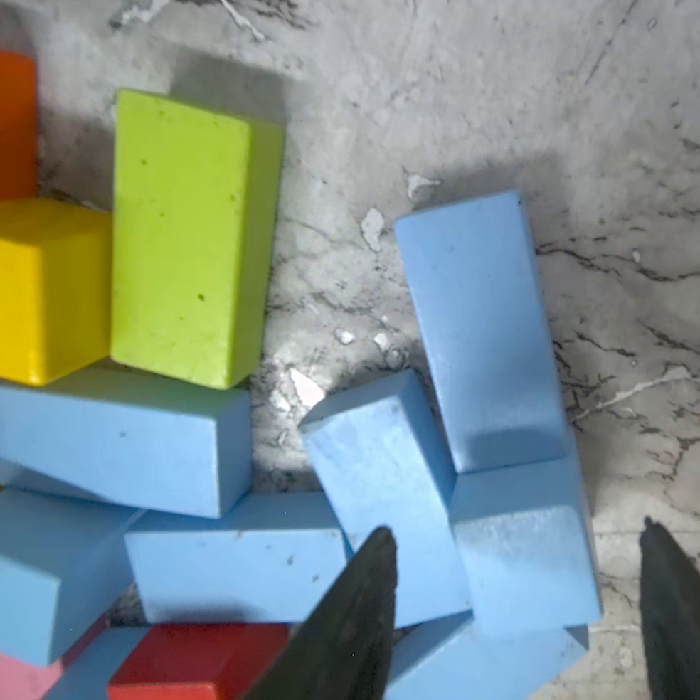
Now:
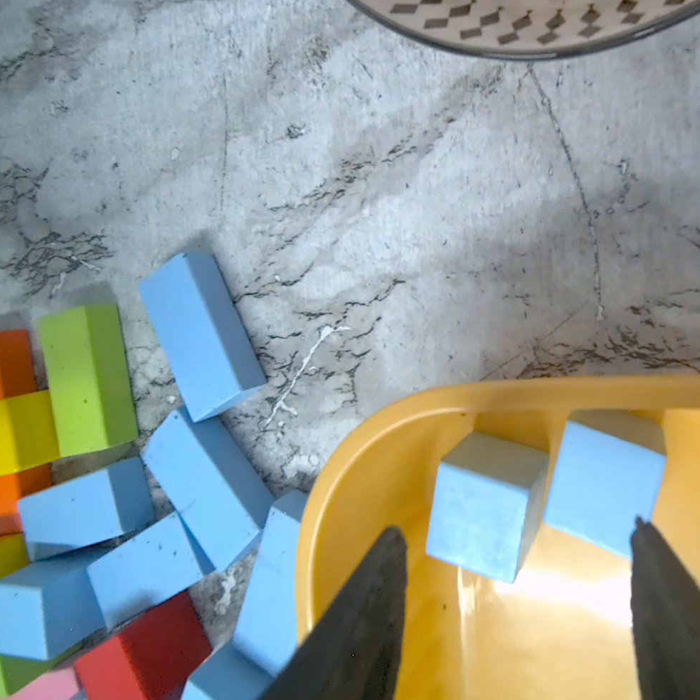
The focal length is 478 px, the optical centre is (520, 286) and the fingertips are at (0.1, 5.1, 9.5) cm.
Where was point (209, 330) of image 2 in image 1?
[524, 308]
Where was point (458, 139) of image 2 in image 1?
out of view
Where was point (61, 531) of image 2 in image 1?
[84, 470]
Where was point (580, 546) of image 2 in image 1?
out of view
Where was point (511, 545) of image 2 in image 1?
out of view
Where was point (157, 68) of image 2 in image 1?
out of view
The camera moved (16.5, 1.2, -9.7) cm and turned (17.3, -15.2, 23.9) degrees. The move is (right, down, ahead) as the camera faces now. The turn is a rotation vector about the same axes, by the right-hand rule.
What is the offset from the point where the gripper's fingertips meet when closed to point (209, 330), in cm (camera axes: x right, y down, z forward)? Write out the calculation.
Same point in image 1: (524, 308)
Lens distortion: small
With the camera's turn undone = (524, 308) rotated by (-17.3, 15.2, -23.9) degrees = (697, 428)
Parallax in x = 697 − 209 = 488 px
Pixels from centre = 697 − 520 = 177 px
Depth = (focal length × move right − pixels from centre × move ahead) / parallax = (478 × 16.5 − 177 × (-9.7)) / 488 = (7887 − (-1716.9)) / 488 = 9603.9 / 488 = 19.7 cm
Right of the camera = (x − centre x) × depth / focal length = (209 − 520) × 19.7 / 478 = -12.8 cm
Down from the camera = (y − centre y) × depth / focal length = (330 − 286) × 19.7 / 478 = 1.8 cm
Offset = (right, down, depth) − fingertips = (-12.8, 1.8, 19.7) − (0.1, 5.1, 9.5) = (-12.9, -3.3, 10.2) cm
Would closing now pinch that exact spot? no
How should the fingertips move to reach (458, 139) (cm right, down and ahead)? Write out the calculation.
Same point in image 1: out of view, so can't triangulate
Estimated depth ≈ 18.2 cm
Right of the camera ≈ -2.4 cm
Down from the camera ≈ -5.2 cm
Offset = (right, down, depth) − fingertips = (-2.4, -5.2, 18.2) − (0.1, 5.1, 9.5) = (-2.5, -10.3, 8.7) cm
Would closing now pinch that exact spot? no
